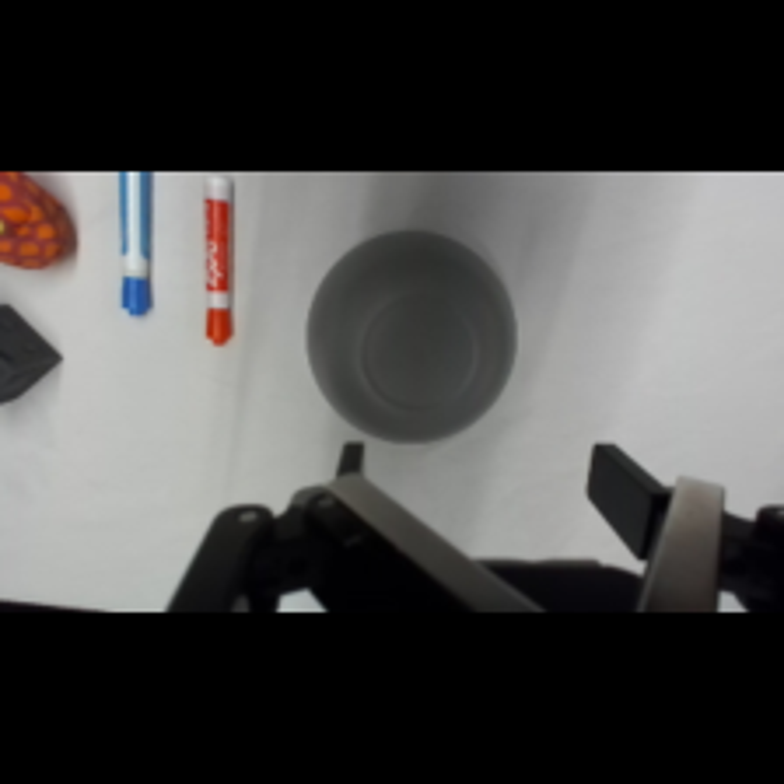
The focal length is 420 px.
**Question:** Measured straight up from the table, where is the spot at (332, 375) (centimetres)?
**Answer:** 5.0

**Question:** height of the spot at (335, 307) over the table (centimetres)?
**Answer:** 4.3

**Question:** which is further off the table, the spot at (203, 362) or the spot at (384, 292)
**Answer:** spot at (384, 292)

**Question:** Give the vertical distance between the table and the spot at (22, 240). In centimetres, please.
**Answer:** 3.9

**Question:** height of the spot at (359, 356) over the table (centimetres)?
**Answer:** 6.1

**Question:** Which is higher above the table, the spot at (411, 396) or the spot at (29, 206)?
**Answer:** spot at (411, 396)

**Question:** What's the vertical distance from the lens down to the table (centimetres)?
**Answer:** 35.7

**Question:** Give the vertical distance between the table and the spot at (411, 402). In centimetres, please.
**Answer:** 6.4

